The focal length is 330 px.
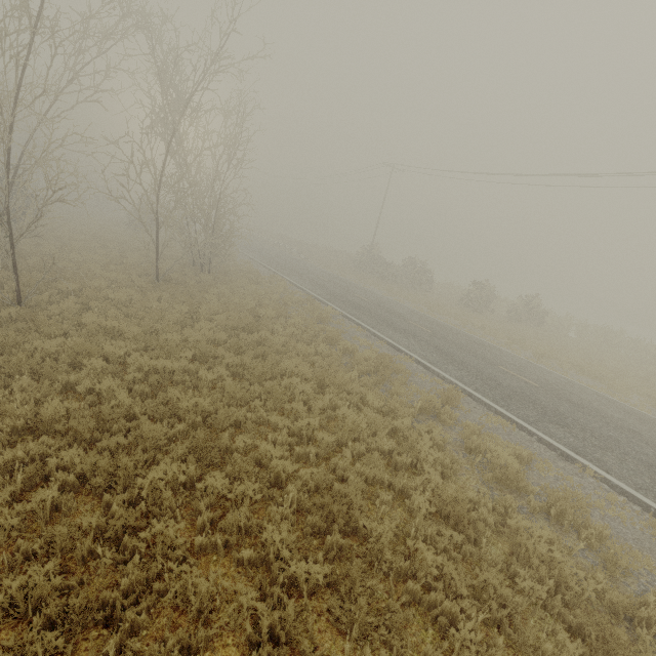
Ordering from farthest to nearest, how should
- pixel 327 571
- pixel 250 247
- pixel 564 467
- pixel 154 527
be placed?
pixel 250 247 → pixel 564 467 → pixel 154 527 → pixel 327 571

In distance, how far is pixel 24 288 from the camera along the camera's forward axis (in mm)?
11805

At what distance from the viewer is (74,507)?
4.91 m

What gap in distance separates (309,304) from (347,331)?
3252 millimetres

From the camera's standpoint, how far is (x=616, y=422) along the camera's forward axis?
1109 cm

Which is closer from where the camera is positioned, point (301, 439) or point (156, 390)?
point (301, 439)

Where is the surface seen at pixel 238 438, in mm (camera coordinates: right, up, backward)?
(-1830, -2248, -6691)

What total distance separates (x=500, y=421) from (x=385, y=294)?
18382 mm

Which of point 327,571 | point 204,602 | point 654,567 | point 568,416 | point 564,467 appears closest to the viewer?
point 204,602

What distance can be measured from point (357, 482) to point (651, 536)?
6128 mm

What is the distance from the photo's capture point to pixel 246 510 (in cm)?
516

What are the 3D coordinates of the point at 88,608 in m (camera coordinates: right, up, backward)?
(-2.82, -3.30, -3.87)

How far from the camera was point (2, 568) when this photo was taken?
3.81 m

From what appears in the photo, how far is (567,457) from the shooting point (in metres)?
8.73

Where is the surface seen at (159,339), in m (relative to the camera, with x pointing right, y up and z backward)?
(-5.10, -0.36, -9.91)

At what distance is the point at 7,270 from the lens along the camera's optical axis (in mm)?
14008

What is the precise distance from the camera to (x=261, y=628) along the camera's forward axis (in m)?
3.83

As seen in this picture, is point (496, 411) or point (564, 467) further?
point (496, 411)

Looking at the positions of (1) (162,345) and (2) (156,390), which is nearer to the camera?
(2) (156,390)

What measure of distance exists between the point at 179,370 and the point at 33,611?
18.9ft
